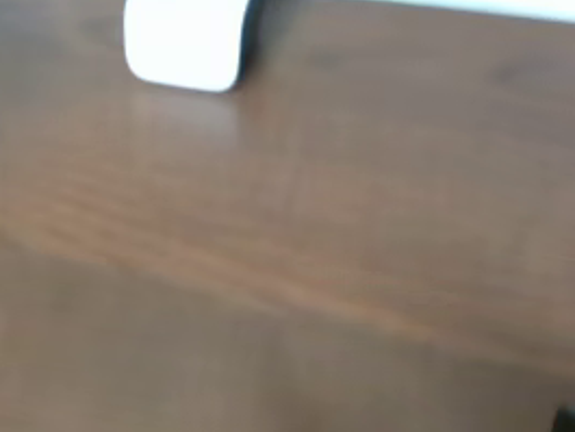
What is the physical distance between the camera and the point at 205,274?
0.41 meters

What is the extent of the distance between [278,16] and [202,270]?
28.2 cm

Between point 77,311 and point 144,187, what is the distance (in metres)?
0.10

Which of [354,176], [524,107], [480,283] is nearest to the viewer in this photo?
[480,283]

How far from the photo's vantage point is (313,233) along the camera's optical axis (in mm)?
433

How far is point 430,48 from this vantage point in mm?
575

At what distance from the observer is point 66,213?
0.44 m

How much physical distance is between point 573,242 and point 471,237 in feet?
0.18

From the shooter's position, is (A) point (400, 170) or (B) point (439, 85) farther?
(B) point (439, 85)

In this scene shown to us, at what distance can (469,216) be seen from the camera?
17.63 inches

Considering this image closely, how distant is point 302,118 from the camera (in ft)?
1.68

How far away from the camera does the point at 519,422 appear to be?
0.35 meters

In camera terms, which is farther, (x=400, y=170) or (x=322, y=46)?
(x=322, y=46)

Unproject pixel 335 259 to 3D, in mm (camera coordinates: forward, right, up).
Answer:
(420, 26, -25)

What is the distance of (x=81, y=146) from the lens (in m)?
0.48

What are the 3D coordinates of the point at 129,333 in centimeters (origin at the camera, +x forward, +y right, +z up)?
(37.7, -8.7, -6.4)

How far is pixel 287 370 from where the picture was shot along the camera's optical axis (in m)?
0.37

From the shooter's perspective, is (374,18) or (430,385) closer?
(430,385)

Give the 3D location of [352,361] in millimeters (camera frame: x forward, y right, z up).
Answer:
(371, 32, -75)

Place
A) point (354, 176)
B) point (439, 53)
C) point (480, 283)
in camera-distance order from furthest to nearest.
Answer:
1. point (439, 53)
2. point (354, 176)
3. point (480, 283)

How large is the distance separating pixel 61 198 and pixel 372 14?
1.022 ft

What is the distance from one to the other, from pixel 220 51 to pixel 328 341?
0.22 metres

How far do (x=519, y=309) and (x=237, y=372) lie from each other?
156 millimetres
